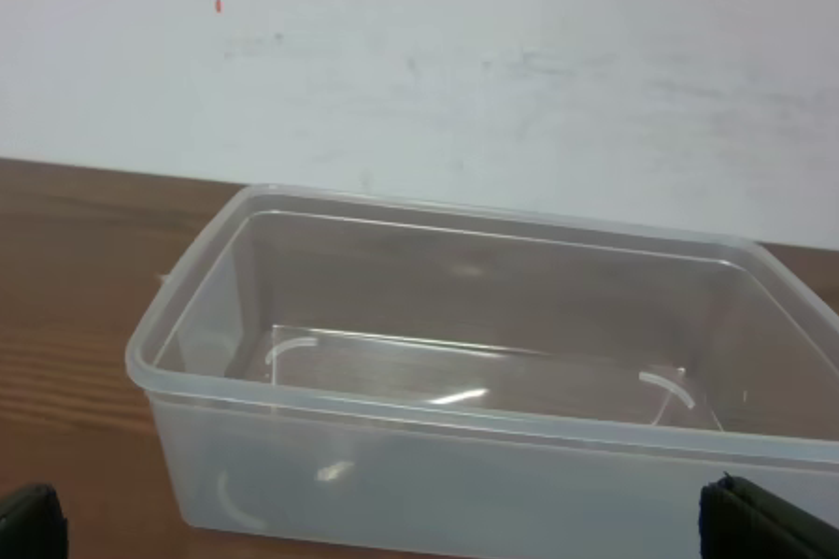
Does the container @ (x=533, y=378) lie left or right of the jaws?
For the container @ (x=533, y=378), it's right.
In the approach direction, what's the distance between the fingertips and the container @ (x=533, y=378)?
The container @ (x=533, y=378): 26.0 centimeters.
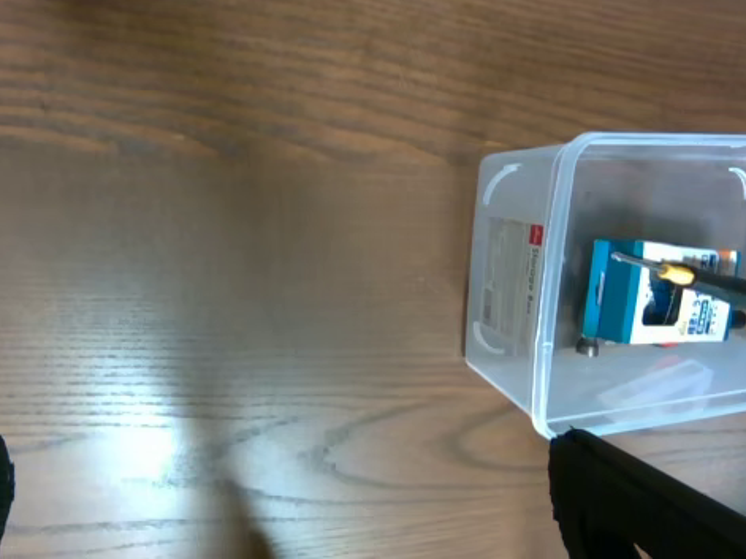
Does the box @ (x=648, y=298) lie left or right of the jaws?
For the box @ (x=648, y=298), it's right.
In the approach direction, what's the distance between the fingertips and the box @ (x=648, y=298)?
The box @ (x=648, y=298): 26.0 centimeters.
